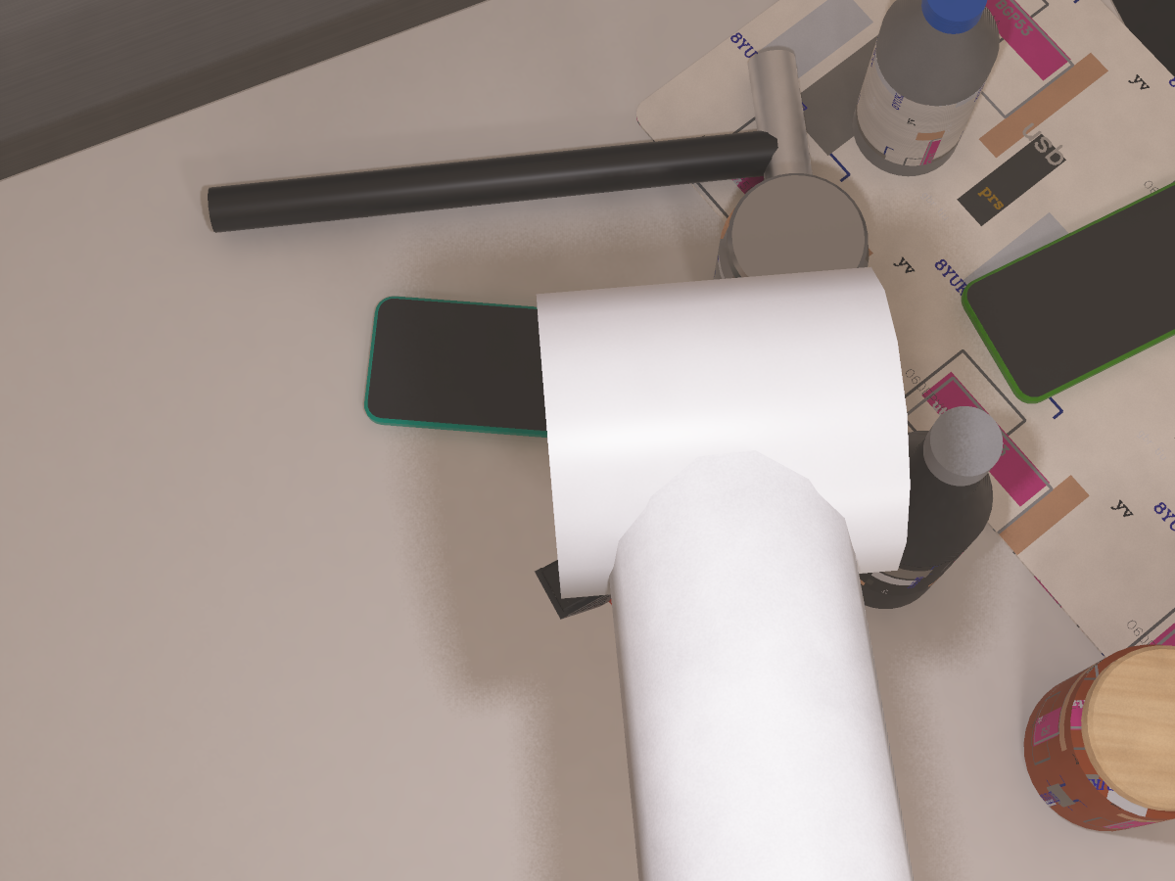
Operator: So how far away from us is the bottle at (x=923, y=82) in this picture? I need it in cm. Number only.
Robot: 94.2
Operator: I'd like the distance from the camera to the hammer at (x=540, y=170). I need it in cm. Number only.
Robot: 102.2
Operator: Please give distance of the hammer at (x=540, y=170) from pixel (x=399, y=401). I need it in cm. Number only.
Robot: 14.8
Operator: I want to know how far the bottle at (x=923, y=82) is from pixel (x=777, y=320). I need it in cm. Number only.
Robot: 42.4
Operator: Camera-to-pixel (x=399, y=401) range? I need it in cm. Number only.
Robot: 100.9
Operator: What's nearer the camera in this picture, pixel (x=1028, y=284) or pixel (x=653, y=593)?
Robot: pixel (x=653, y=593)
Operator: Judging by depth only, is pixel (x=567, y=170) nearer to the viewer than pixel (x=780, y=438)? Answer yes or no.
Robot: no
